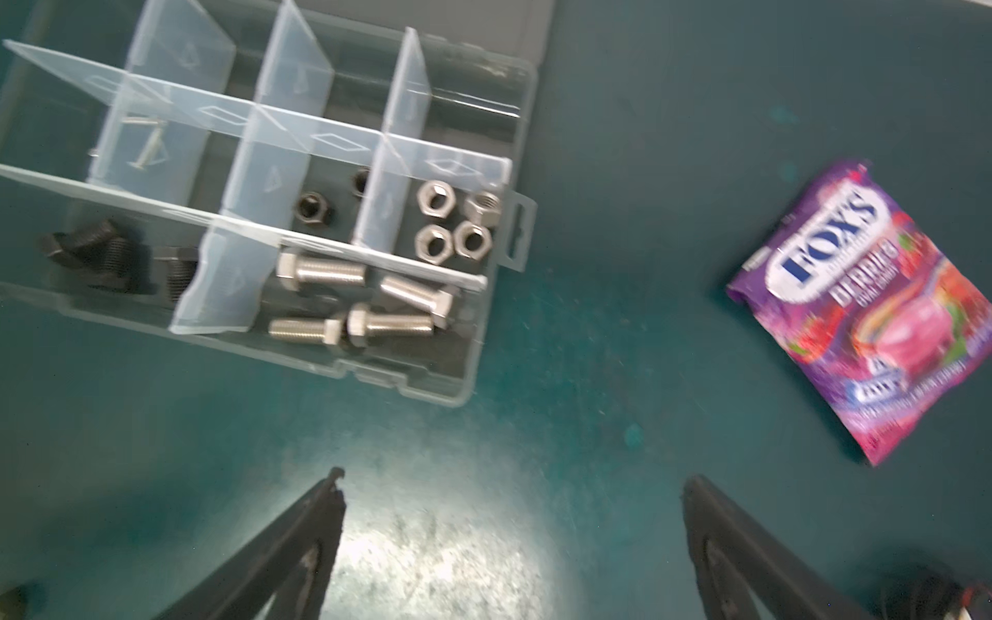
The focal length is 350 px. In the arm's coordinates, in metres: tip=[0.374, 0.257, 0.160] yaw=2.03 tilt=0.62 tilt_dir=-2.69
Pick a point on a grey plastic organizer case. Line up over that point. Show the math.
Grey plastic organizer case: at (287, 97)
Going straight down, the gripper lands at: (506, 413)
Error right in the image: about -0.136 m
Error up in the image: about 0.185 m
Image right, in the arm's axes = (cos(yaw), sin(yaw)) = (cos(2.03), sin(2.03)) = (-0.443, 0.896)
Image up, in the arm's axes = (-sin(yaw), cos(yaw)) = (-0.896, -0.443)
Move = error right * image right + error up * image up = -0.136 * (-0.443, 0.896) + 0.185 * (-0.896, -0.443) = (-0.106, -0.204) m
Goal = tip + move = (0.374, 0.257) + (-0.106, -0.204) = (0.268, 0.053) m
Distance to move = sqrt((-0.106)^2 + (-0.204)^2) = 0.230 m
Lined up before the move (within 0.02 m)? 0.230 >= 0.02, so no
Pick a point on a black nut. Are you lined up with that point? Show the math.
Black nut: at (311, 210)
Going straight down, the gripper lands at: (506, 413)
Error right in the image: about -0.134 m
Error up in the image: about 0.130 m
Image right, in the arm's axes = (cos(yaw), sin(yaw)) = (cos(2.03), sin(2.03)) = (-0.443, 0.896)
Image up, in the arm's axes = (-sin(yaw), cos(yaw)) = (-0.896, -0.443)
Move = error right * image right + error up * image up = -0.134 * (-0.443, 0.896) + 0.130 * (-0.896, -0.443) = (-0.057, -0.178) m
Goal = tip + move = (0.374, 0.257) + (-0.057, -0.178) = (0.317, 0.079) m
Distance to move = sqrt((-0.057)^2 + (-0.178)^2) = 0.187 m
Lined up (within 0.02 m)? 0.187 >= 0.02, so no
